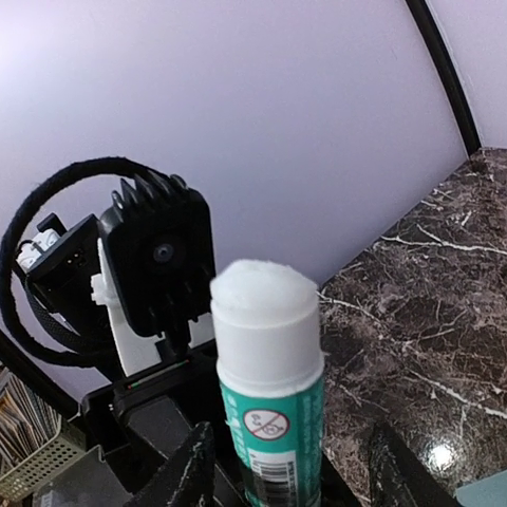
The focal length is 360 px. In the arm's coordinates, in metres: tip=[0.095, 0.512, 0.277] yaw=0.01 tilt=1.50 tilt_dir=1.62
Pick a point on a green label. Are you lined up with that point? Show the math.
Green label: at (277, 432)
Going straight down, the gripper lands at: (322, 466)
Error right in the picture ≈ 0.008 m, after correcting for the viewing angle (in raw pixels, the point is left of the landing spot)
Error up in the picture ≈ -0.013 m, after correcting for the viewing angle (in raw pixels, the point is above the landing spot)
Picture right, in the arm's axes = (cos(yaw), sin(yaw)) = (cos(0.01), sin(0.01)) = (1.000, 0.010)
Picture up, in the arm's axes = (-sin(yaw), cos(yaw)) = (-0.010, 1.000)
Move = error right × picture right + error up × picture up = 0.008 × (1.000, 0.010) + (-0.013) × (-0.010, 1.000) = (0.008, -0.013) m
Goal = tip + move = (0.095, 0.512) + (0.008, -0.013) = (0.103, 0.499) m
Distance to move = √(0.008² + (-0.013)²) = 0.015 m
Lined up (within 0.02 m)? 0.015 < 0.02, so yes
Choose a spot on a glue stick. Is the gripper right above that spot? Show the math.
Glue stick: at (263, 305)
Going straight down, the gripper lands at: (322, 466)
Error right in the picture ≈ 0.019 m, after correcting for the viewing angle (in raw pixels, the point is left of the landing spot)
Error up in the picture ≈ -0.004 m
Picture right, in the arm's axes = (cos(yaw), sin(yaw)) = (cos(0.01), sin(0.01)) = (1.000, 0.010)
Picture up, in the arm's axes = (-sin(yaw), cos(yaw)) = (-0.010, 1.000)
Move = error right × picture right + error up × picture up = 0.019 × (1.000, 0.010) + (-0.004) × (-0.010, 1.000) = (0.019, -0.004) m
Goal = tip + move = (0.095, 0.512) + (0.019, -0.004) = (0.114, 0.508) m
Distance to move = √(0.019² + (-0.004)²) = 0.019 m
Lined up (within 0.02 m)? 0.019 < 0.02, so yes
